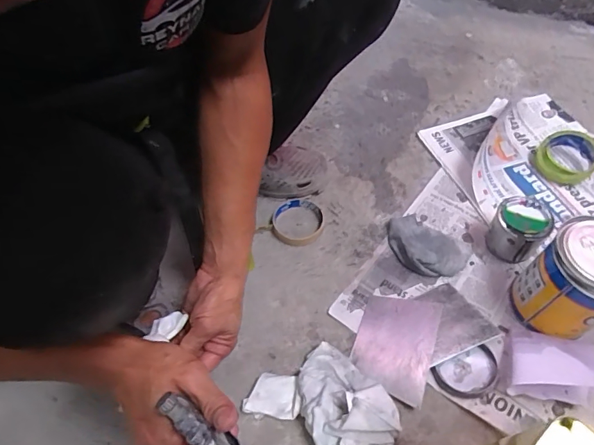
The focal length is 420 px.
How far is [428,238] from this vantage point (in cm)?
61.8

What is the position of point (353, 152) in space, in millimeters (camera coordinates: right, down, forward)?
(103, -127, 769)

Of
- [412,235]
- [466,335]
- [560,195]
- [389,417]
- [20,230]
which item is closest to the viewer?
[20,230]

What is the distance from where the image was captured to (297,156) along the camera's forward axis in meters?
0.709

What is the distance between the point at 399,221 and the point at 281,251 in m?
0.189

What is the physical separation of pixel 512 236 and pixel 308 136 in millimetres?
388

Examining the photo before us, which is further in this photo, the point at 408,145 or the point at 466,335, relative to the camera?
the point at 408,145

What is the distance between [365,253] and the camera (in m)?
0.644

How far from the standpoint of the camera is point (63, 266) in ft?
1.011

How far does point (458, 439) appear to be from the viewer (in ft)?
1.627

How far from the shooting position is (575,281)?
18.61 inches

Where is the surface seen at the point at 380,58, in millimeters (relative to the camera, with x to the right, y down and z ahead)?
(181, -359, 916)

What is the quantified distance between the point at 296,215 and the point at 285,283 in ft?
0.415

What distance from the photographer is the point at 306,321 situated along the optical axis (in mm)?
586

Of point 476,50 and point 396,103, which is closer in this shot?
point 396,103

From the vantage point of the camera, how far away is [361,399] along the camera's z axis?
18.38 inches

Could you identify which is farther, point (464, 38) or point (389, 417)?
point (464, 38)

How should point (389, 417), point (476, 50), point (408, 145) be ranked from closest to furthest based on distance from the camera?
1. point (389, 417)
2. point (408, 145)
3. point (476, 50)

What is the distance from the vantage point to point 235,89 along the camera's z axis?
1.355 feet

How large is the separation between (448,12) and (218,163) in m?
0.857

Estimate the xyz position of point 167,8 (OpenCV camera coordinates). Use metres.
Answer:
(-0.086, -0.141, 0.277)

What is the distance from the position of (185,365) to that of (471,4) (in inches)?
42.33

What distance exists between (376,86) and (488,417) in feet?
2.080
